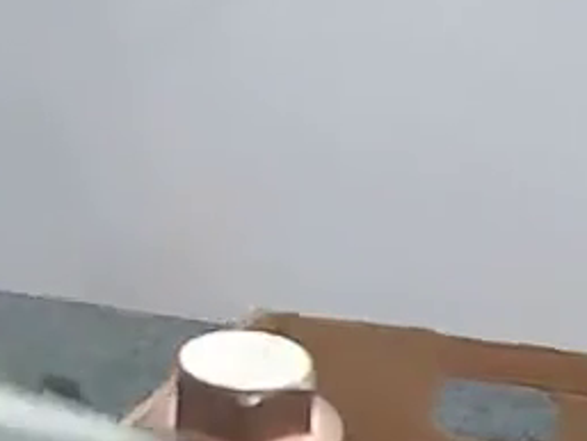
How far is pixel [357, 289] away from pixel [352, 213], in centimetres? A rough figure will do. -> Around 4 centimetres.
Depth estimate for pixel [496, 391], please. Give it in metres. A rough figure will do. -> About 0.47 metres from the camera.
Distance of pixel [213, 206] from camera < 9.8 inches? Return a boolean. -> false
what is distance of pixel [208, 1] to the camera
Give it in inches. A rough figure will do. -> Its depth is about 20 inches.
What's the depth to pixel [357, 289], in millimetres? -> Pixel [357, 289] sits about 530 millimetres away.
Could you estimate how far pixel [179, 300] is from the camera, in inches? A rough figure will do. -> 23 inches from the camera.
